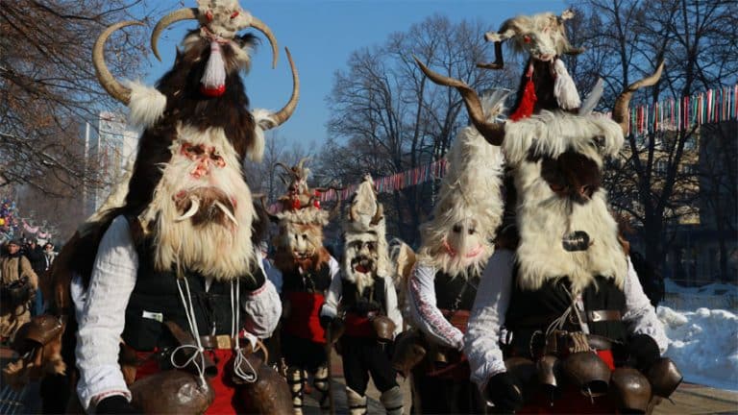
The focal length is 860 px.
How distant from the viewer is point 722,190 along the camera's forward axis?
27500 millimetres

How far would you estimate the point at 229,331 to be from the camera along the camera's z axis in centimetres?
371

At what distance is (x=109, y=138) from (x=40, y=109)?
4.52 ft

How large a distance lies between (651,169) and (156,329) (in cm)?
2142

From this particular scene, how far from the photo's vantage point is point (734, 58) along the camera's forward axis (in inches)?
819

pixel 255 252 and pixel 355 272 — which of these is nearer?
pixel 255 252

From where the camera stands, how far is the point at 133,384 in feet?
11.1

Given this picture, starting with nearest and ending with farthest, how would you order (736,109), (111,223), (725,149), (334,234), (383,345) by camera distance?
(111,223), (383,345), (736,109), (725,149), (334,234)

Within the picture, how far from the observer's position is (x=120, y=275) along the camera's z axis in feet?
11.4

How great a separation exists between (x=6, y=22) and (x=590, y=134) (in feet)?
25.1

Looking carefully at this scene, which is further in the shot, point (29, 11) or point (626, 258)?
point (29, 11)

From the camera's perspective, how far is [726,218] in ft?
76.3

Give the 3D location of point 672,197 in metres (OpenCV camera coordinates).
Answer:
(8.89, -0.30, 25.27)

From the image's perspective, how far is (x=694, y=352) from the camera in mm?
12070

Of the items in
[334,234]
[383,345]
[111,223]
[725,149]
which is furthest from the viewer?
[334,234]

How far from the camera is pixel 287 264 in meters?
9.92

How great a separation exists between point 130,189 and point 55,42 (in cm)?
693

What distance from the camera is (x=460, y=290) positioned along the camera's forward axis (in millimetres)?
6418

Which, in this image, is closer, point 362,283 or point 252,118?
point 252,118

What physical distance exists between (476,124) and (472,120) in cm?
3

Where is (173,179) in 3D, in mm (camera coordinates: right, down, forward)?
(-815, -118, 3594)

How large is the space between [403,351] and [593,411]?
9.25 feet

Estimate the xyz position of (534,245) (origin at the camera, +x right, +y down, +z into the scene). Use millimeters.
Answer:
(734, 168, 3814)
